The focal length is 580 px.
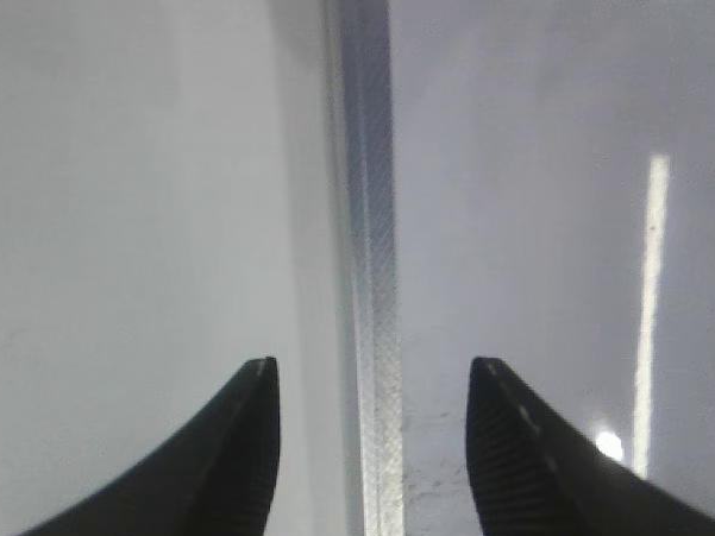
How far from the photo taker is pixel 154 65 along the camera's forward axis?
0.17 metres

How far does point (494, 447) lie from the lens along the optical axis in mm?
100

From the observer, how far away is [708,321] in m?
0.24

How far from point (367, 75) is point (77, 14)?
0.08m

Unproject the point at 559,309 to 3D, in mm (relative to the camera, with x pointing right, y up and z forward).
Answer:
(77, -16, 222)

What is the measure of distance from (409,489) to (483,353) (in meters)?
0.06

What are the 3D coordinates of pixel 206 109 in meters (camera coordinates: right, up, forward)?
(-0.045, 0.047, 0.174)

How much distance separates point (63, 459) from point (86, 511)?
0.14 meters

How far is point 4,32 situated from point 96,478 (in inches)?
5.46

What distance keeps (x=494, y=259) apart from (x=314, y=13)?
0.335 ft

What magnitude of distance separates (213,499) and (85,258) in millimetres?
124

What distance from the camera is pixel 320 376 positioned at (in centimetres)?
20.9

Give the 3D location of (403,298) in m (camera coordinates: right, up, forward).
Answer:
(0.016, -0.011, 0.204)

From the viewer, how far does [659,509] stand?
0.07m

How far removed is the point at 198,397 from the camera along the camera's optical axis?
0.655 ft

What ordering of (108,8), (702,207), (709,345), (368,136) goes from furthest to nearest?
(709,345) > (702,207) > (368,136) > (108,8)

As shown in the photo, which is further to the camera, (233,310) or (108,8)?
(233,310)

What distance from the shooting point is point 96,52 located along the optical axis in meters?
0.16

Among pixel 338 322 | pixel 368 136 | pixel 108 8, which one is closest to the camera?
pixel 108 8

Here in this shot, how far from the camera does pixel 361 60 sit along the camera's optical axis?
178mm

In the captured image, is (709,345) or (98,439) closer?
(98,439)

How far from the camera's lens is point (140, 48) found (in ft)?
0.54

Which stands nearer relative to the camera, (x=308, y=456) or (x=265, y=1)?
(x=265, y=1)
